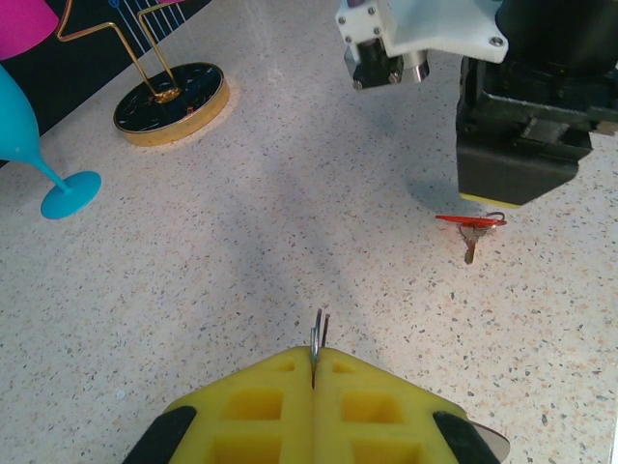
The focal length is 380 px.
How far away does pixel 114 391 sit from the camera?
273 millimetres

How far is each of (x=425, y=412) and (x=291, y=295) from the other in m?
0.227

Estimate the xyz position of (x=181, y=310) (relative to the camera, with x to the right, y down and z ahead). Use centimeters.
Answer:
(-10.3, 6.4, 30.2)

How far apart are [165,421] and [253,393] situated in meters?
0.017

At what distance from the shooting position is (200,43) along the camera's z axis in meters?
0.621

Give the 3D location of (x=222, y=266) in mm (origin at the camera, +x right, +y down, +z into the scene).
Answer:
(-73, 30, 320)

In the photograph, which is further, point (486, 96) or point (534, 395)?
point (534, 395)

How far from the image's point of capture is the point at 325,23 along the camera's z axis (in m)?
0.555

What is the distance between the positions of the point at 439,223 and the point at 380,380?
0.241 metres

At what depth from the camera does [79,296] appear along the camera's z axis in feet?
1.108

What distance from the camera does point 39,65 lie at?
0.526 meters

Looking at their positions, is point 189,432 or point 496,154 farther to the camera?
point 496,154

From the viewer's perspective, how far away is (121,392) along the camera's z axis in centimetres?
27.0

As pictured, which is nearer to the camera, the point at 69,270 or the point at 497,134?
the point at 497,134

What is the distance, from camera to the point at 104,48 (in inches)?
23.36

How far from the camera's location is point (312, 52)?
1.671 ft

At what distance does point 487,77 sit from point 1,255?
1.581 feet

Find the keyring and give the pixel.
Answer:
[318,333]
